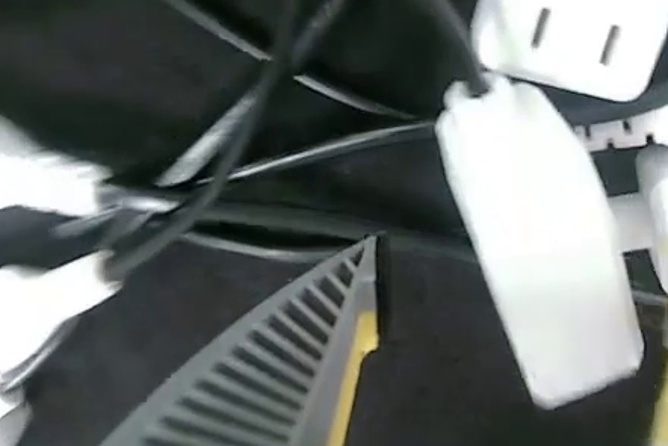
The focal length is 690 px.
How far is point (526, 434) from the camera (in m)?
0.164
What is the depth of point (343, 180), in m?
0.137
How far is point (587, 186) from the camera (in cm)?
10.3
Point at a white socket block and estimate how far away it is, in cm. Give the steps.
Location: (535, 235)
Opposite edges: (477, 256), (610, 205)
Apparent size = √((610 - 477)² + (256 - 205)²) = 142 px
True size ≈ 2.2 cm
Depth = focal length · true size / apparent size = 690 · 2.2 / 142 = 10.7 cm
